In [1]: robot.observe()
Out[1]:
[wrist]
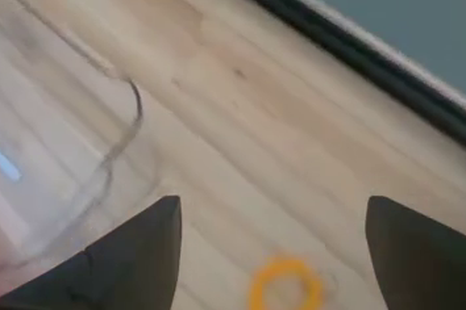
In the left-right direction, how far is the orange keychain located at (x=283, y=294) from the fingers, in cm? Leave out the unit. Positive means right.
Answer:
+2
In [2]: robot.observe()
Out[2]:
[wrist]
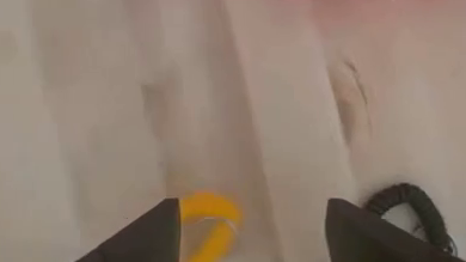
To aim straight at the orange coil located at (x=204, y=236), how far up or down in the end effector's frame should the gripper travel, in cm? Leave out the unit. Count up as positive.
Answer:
-5
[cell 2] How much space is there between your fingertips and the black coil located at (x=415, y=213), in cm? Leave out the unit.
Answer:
12
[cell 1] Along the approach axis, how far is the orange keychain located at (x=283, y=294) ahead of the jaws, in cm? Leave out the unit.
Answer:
15
